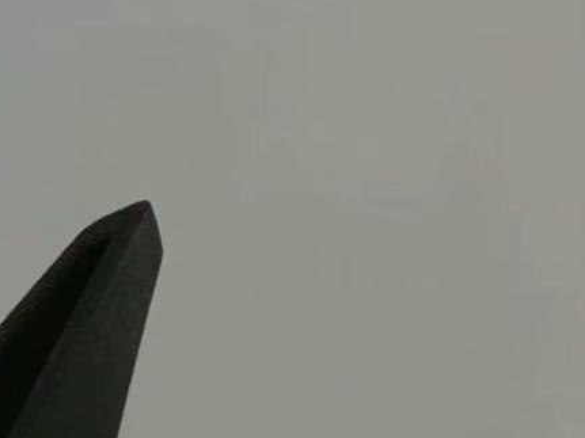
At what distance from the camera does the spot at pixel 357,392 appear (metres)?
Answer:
0.23 metres
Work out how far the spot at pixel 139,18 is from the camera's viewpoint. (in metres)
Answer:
0.41 metres
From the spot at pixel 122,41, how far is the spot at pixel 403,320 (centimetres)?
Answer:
21 centimetres
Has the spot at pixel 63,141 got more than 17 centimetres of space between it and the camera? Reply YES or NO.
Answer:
YES
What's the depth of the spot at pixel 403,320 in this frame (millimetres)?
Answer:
244 millimetres
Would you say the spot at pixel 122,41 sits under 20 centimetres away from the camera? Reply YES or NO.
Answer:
NO
